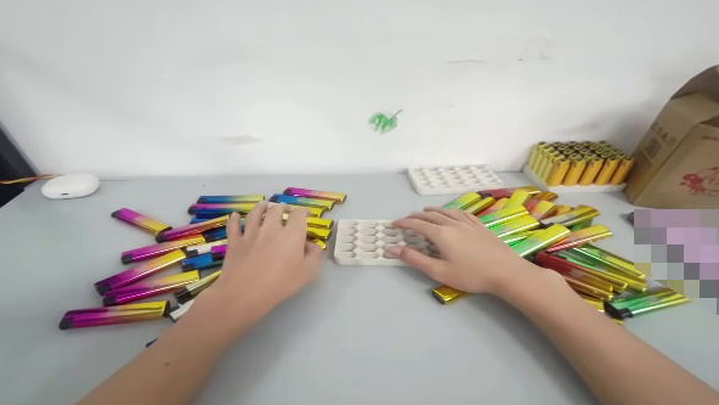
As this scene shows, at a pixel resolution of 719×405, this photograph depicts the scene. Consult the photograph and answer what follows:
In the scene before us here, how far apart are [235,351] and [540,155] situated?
1.570ft

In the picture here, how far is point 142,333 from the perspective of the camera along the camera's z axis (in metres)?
0.330

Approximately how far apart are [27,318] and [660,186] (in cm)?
68.8

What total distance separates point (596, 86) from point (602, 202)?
7.65 inches

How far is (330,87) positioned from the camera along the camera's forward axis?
488 mm

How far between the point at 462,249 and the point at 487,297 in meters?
0.064

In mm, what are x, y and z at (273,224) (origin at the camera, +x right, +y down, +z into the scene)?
(-79, 26, 361)

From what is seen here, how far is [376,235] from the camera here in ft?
1.405

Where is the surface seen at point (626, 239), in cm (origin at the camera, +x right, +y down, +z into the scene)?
(31.1, 5.5, 45.3)

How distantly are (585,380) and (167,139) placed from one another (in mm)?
563

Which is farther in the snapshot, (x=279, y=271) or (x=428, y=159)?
(x=428, y=159)

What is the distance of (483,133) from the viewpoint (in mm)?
527

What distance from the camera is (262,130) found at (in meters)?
0.530

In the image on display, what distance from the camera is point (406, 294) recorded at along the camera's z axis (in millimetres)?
360

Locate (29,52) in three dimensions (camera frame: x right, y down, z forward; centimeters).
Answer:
(-39.4, -23.8, 44.9)

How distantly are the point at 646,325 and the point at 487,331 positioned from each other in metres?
0.147

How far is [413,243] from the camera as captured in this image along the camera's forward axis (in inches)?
16.75

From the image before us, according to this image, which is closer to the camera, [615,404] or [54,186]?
[615,404]

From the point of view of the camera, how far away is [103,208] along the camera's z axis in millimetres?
479

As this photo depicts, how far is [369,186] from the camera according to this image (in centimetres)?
53.3
